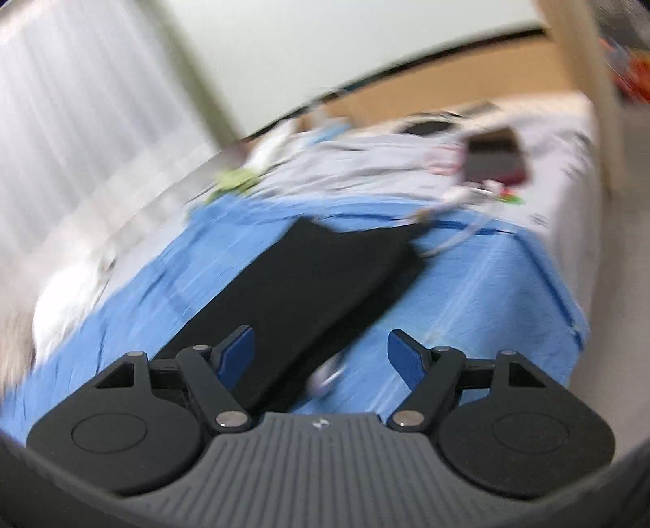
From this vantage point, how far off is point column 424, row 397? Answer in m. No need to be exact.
It's about 0.07 m away.
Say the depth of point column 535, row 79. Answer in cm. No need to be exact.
37 cm, roughly.
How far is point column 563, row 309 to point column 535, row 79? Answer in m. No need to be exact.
I'd say 0.48 m.
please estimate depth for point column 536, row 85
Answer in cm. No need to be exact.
I'd estimate 38 cm.
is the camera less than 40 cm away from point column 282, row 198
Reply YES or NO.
NO
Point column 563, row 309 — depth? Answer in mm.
Depth: 154 mm.
